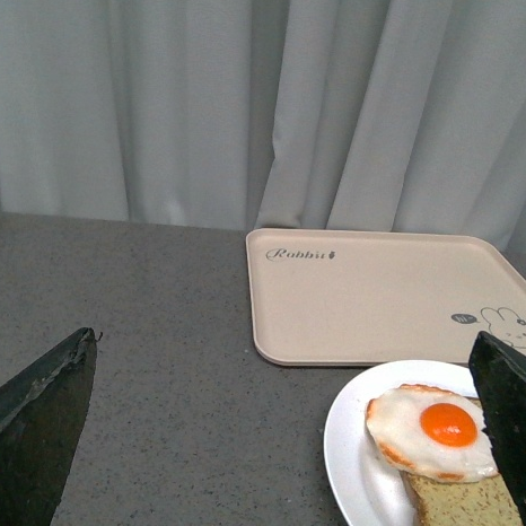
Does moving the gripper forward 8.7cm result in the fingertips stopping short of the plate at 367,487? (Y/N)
Y
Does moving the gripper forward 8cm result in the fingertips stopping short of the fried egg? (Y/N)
Y
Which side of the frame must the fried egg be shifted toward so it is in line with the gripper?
left
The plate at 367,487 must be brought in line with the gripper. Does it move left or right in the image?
left
